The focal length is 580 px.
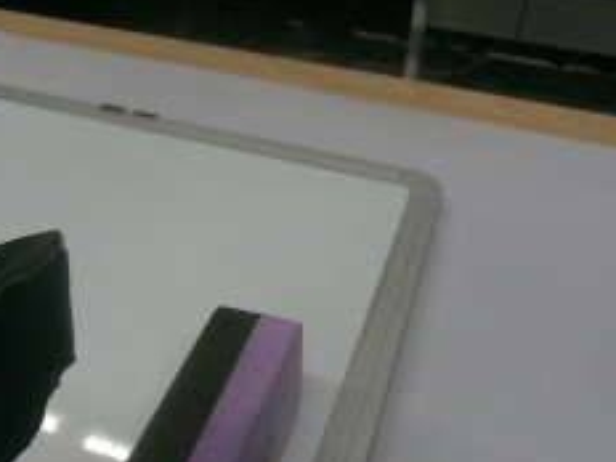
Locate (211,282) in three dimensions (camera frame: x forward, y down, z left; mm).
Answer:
(269, 24, 45)

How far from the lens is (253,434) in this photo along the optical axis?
0.515ft

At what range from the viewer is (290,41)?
202.6cm

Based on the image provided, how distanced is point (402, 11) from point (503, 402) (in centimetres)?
186.3

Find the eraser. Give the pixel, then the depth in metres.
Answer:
[213, 450], 0.150 metres

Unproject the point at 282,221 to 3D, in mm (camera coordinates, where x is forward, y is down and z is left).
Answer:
(306, -5, 14)

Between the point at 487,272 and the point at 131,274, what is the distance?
0.175m

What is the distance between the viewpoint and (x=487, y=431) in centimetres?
22.2

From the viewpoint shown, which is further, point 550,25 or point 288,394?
point 550,25

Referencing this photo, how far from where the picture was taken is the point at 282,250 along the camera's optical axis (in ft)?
0.944

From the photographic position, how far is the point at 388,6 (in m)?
1.911

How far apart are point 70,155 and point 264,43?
5.718ft

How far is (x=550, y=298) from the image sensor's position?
28.1 centimetres

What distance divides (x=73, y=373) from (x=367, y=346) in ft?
0.391

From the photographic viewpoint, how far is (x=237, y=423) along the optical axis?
156 millimetres

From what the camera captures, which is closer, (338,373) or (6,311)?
(6,311)

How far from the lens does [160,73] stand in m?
0.468
